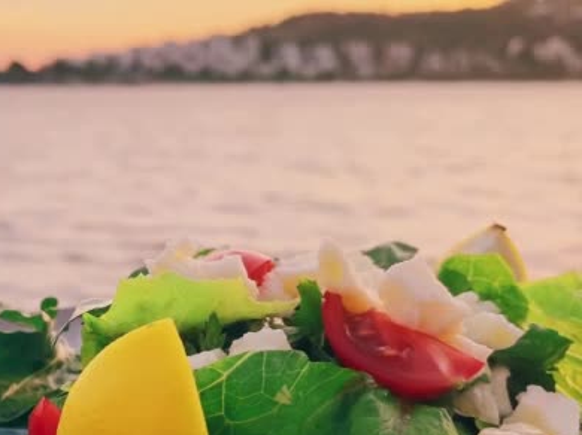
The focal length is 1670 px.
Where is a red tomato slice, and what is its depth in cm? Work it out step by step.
Position in the image: (396, 352)
Opposite edges: (324, 321), (464, 382)
Span in the image = √((464 − 324)² + (382 − 321)²) = 153 px
Physical span ≈ 4.7 cm
Depth = focal length × physical span / span in the image = 1670 × 4.7 / 153 = 51.3 cm
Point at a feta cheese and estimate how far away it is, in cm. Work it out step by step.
Position in the image: (199, 265)
Opposite edges: (146, 259), (255, 285)
Span in the image = √((255 − 146)² + (285 − 259)²) = 112 px
Physical span ≈ 3.8 cm
Depth = focal length × physical span / span in the image = 1670 × 3.8 / 112 = 56.7 cm
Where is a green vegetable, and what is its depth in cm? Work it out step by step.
Position in the image: (176, 307)
Opposite edges: (84, 321), (293, 301)
Span in the image = √((293 − 84)² + (321 − 301)²) = 210 px
Physical span ≈ 6.9 cm
Depth = focal length × physical span / span in the image = 1670 × 6.9 / 210 = 54.9 cm
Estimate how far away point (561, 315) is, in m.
0.621
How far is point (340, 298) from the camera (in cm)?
53.1
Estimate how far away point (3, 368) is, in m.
0.597
